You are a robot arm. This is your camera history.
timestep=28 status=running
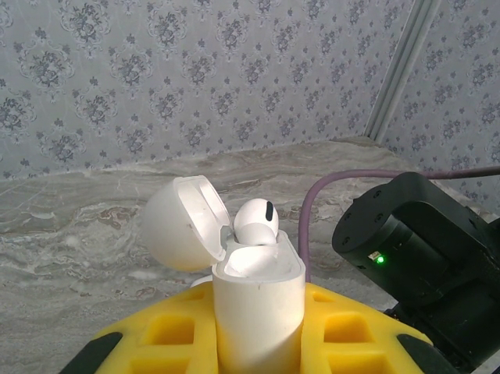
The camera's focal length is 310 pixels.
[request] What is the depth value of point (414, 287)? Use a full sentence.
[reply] Point (414, 287) sits 181 mm from the camera.
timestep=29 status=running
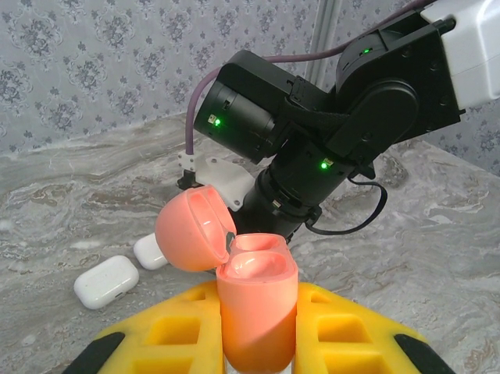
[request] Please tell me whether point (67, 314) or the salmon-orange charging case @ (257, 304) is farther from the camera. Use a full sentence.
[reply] Out of point (67, 314) and the salmon-orange charging case @ (257, 304), the one further from the camera is point (67, 314).
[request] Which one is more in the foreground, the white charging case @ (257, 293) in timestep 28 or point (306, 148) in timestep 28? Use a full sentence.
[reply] In the depth comparison of the white charging case @ (257, 293) in timestep 28 and point (306, 148) in timestep 28, the closer one is the white charging case @ (257, 293) in timestep 28.
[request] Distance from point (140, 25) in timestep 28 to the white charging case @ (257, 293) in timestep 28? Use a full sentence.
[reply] In the real scene, the white charging case @ (257, 293) in timestep 28 and point (140, 25) in timestep 28 are separated by 527 mm, point to point.
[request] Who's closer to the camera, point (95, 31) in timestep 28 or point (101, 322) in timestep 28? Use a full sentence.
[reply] Looking at point (95, 31) in timestep 28 and point (101, 322) in timestep 28, the camera sits closer to point (101, 322) in timestep 28.
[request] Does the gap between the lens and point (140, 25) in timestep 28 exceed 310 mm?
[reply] yes
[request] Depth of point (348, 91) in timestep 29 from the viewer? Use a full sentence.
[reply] In camera coordinates, point (348, 91) in timestep 29 has a depth of 185 mm.
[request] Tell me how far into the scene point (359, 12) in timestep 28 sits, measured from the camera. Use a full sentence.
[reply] Point (359, 12) in timestep 28 has a depth from the camera of 649 mm.
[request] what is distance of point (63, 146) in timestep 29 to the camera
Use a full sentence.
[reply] The range from the camera to point (63, 146) in timestep 29 is 521 mm.
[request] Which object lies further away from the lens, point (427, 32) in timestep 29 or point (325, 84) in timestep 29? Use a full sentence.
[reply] Measured from the camera, the farther of point (427, 32) in timestep 29 and point (325, 84) in timestep 29 is point (325, 84) in timestep 29.
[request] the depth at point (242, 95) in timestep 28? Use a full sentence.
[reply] The range from the camera to point (242, 95) in timestep 28 is 618 mm.
